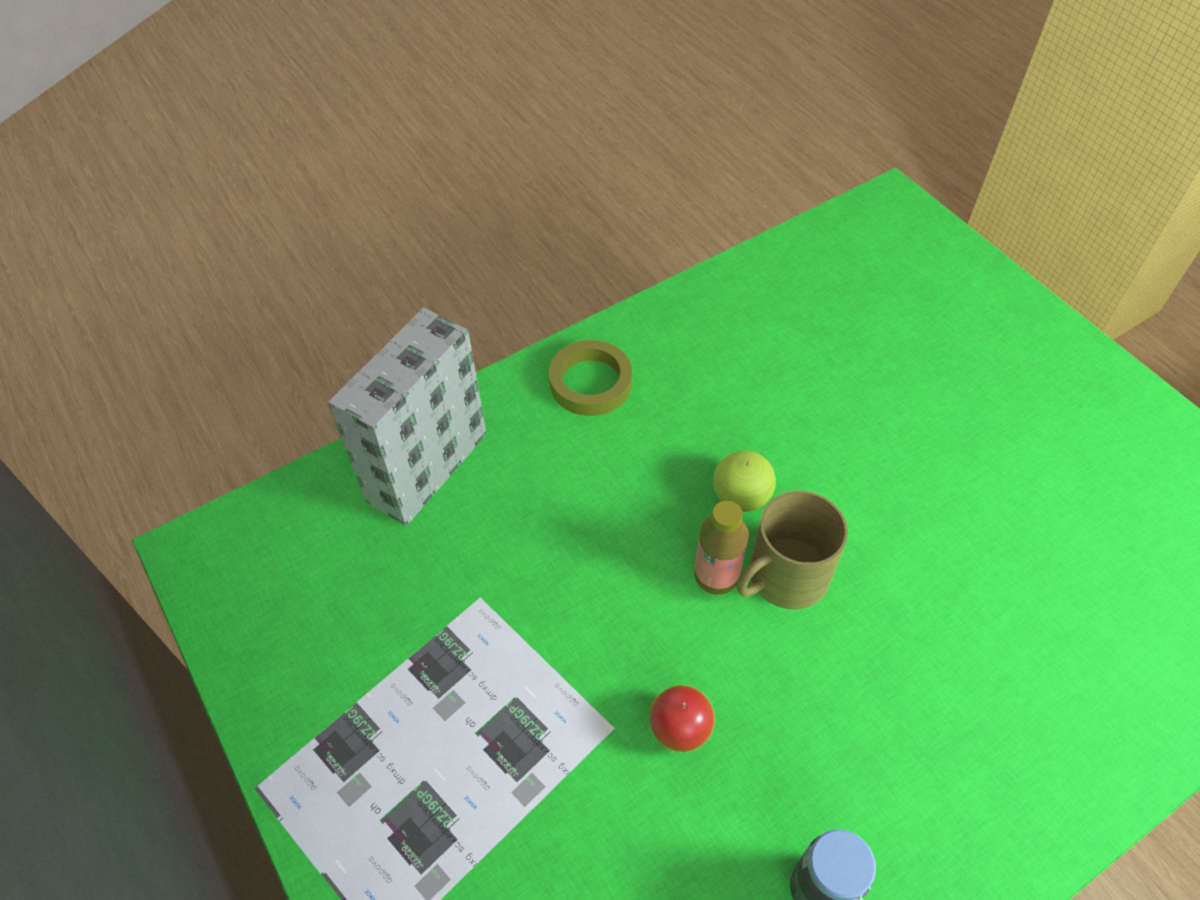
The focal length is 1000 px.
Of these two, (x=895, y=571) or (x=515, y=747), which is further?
(x=895, y=571)

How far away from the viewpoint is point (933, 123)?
108.85 inches

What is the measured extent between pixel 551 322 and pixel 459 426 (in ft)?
4.008

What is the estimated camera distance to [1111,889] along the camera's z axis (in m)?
1.630

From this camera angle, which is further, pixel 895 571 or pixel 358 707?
pixel 895 571

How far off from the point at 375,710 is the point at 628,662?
0.882 ft

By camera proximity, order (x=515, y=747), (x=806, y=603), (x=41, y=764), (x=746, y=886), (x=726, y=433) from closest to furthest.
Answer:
(x=41, y=764) → (x=746, y=886) → (x=515, y=747) → (x=806, y=603) → (x=726, y=433)

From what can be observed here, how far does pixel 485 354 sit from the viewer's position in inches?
90.53

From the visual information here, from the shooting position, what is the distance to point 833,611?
109.6 cm

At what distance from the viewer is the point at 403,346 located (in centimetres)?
106.5

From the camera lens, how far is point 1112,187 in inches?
79.40

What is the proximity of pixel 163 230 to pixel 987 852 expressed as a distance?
2377 mm

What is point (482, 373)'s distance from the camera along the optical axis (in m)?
1.294

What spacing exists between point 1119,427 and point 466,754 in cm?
87.8

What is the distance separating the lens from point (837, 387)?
1.276 m

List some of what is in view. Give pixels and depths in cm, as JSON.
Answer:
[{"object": "mug", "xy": [798, 539], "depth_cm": 114.1}]

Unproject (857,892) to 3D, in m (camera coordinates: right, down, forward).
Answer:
(0.215, 0.369, 0.831)

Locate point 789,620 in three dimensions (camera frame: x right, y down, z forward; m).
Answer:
(0.207, 0.187, 1.090)
